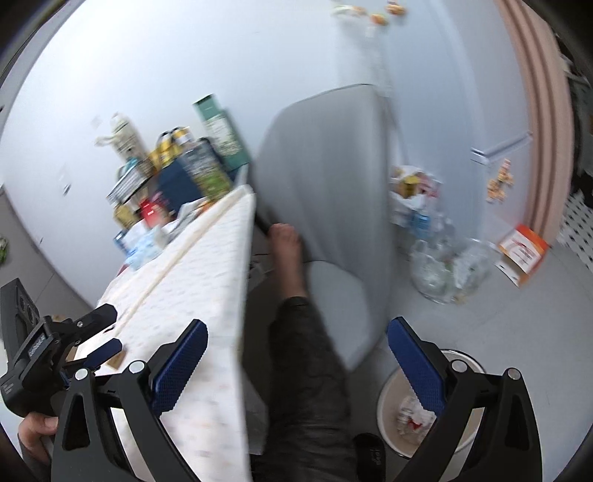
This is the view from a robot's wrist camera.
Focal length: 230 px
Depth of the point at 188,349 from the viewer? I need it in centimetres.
9 centimetres

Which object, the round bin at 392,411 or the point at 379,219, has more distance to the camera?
the round bin at 392,411

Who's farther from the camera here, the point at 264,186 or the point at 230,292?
the point at 264,186

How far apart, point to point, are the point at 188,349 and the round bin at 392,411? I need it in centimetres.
55 centimetres

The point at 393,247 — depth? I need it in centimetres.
35 centimetres

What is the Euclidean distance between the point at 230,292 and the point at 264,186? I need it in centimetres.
42 centimetres

